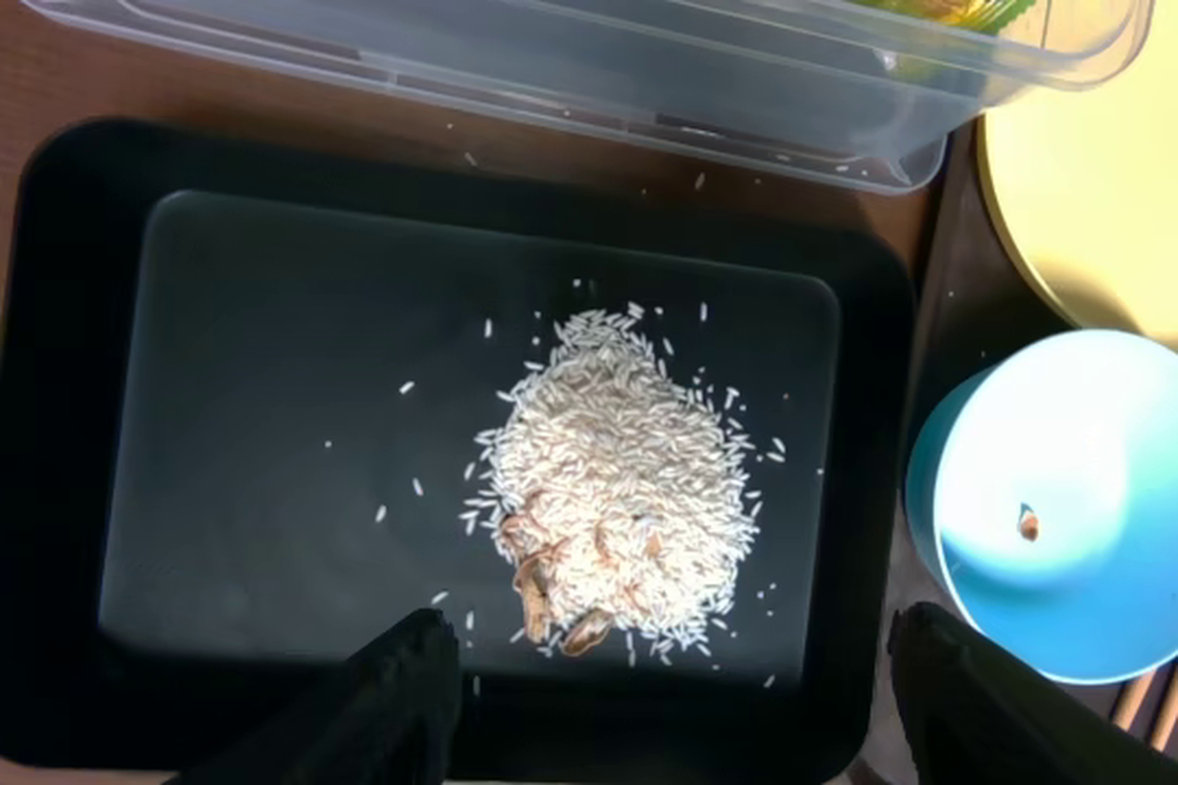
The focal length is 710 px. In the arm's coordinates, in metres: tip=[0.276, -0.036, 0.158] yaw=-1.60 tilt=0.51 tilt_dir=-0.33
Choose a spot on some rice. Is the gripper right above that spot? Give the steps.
Rice: pixel (616, 459)
Spot straight below the gripper: (591, 499)
Offset right in the picture ~ 0.009 m
Offset up in the picture ~ 0.015 m
Picture right, in the arm's axes = (cos(yaw), sin(yaw)) = (cos(-1.60), sin(-1.60)) = (-0.029, -1.000)
Picture up, in the arm's axes = (-sin(yaw), cos(yaw)) = (1.000, -0.029)
Move = offset right * picture right + offset up * picture up = 0.009 * (-0.029, -1.000) + 0.015 * (1.000, -0.029) = (0.015, -0.009) m
New position = tip + move = (0.276, -0.036) + (0.015, -0.009) = (0.291, -0.045) m
Distance to move = sqrt(0.015**2 + (-0.009)**2) = 0.017 m
Lined up (within 0.02 m)? 0.017 < 0.02, so yes
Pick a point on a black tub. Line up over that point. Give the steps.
Black tub: pixel (254, 282)
Spot straight below the gripper: (591, 499)
Offset right in the picture ~ -0.116 m
Offset up in the picture ~ 0.074 m
Picture right, in the arm's axes = (cos(yaw), sin(yaw)) = (cos(-1.60), sin(-1.60)) = (-0.029, -1.000)
Picture up, in the arm's axes = (-sin(yaw), cos(yaw)) = (1.000, -0.029)
Move = offset right * picture right + offset up * picture up = -0.116 * (-0.029, -1.000) + 0.074 * (1.000, -0.029) = (0.077, 0.114) m
New position = tip + move = (0.276, -0.036) + (0.077, 0.114) = (0.353, 0.078) m
Distance to move = sqrt(0.077**2 + 0.114**2) = 0.138 m
Already lined up (within 0.02 m)? 0.138 >= 0.02, so no
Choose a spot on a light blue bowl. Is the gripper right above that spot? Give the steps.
Light blue bowl: pixel (1087, 435)
Spot straight below the gripper: (591, 499)
Offset right in the picture ~ 0.194 m
Offset up in the picture ~ 0.025 m
Picture right, in the arm's axes = (cos(yaw), sin(yaw)) = (cos(-1.60), sin(-1.60)) = (-0.029, -1.000)
Picture up, in the arm's axes = (-sin(yaw), cos(yaw)) = (1.000, -0.029)
Move = offset right * picture right + offset up * picture up = 0.194 * (-0.029, -1.000) + 0.025 * (1.000, -0.029) = (0.019, -0.195) m
New position = tip + move = (0.276, -0.036) + (0.019, -0.195) = (0.295, -0.231) m
Distance to move = sqrt(0.019**2 + (-0.195)**2) = 0.196 m
Lined up (within 0.02 m)? 0.196 >= 0.02, so no
